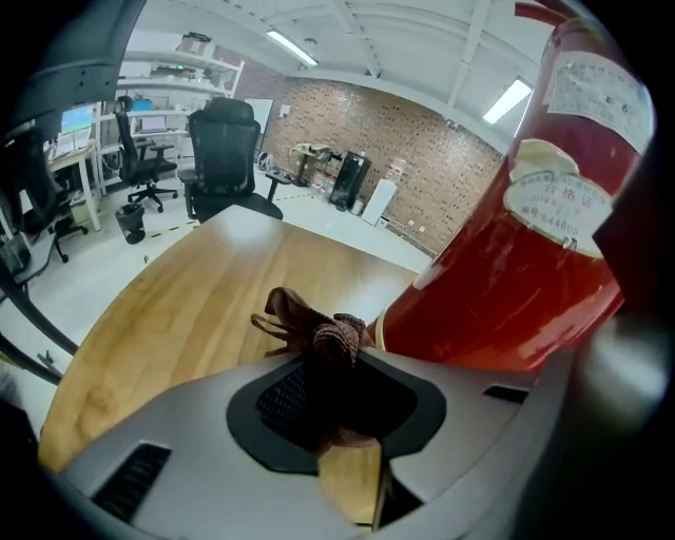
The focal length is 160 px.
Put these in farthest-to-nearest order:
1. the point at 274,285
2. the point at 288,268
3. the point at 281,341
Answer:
1. the point at 288,268
2. the point at 274,285
3. the point at 281,341

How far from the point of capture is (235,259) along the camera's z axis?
21.7cm

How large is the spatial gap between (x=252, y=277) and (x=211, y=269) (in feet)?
0.192

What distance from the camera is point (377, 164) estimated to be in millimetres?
2655

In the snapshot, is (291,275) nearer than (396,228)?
Yes

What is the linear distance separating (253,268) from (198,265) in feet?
0.256

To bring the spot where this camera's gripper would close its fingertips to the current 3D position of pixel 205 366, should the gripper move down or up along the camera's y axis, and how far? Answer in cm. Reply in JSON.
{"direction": "down", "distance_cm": 4.0}

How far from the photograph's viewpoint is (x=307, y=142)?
2.908 metres

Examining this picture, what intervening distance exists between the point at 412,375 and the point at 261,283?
0.659 feet

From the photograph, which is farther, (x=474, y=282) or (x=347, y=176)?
(x=347, y=176)

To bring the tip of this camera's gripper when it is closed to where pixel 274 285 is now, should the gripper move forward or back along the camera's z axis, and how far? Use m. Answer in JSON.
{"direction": "forward", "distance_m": 0.103}

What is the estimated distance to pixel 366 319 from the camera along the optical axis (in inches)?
9.13

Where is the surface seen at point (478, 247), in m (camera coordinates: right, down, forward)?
(0.087, -0.010, 0.076)

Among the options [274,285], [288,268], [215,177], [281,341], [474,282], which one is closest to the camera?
[474,282]

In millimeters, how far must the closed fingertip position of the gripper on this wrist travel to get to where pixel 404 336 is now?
46

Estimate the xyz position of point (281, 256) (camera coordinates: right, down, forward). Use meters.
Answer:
(-0.089, -0.014, 0.264)

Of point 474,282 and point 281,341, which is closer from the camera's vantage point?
point 474,282

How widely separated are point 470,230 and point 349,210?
3.135 meters

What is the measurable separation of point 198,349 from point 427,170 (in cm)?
340.4

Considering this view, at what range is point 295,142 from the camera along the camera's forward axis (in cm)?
298.4

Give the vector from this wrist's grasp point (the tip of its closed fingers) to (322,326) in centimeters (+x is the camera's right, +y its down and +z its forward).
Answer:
(-1.5, -1.4, -1.2)

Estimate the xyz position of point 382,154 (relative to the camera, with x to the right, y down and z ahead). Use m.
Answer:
(0.904, -2.044, 2.545)

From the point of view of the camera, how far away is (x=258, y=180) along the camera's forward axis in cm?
263.1

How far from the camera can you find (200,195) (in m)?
0.840

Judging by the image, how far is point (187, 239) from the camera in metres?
0.200

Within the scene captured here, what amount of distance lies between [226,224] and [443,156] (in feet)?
11.129

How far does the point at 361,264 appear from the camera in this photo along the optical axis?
0.343 metres
